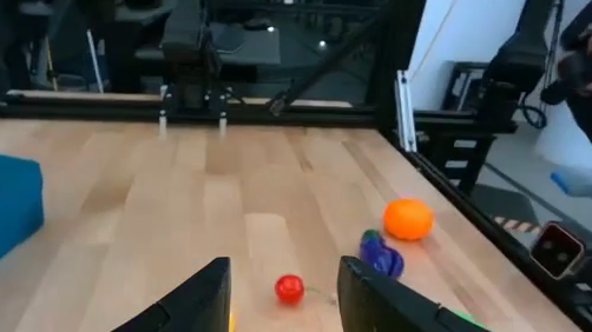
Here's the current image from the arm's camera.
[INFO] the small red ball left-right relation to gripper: right
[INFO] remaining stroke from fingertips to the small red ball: 0.180 m
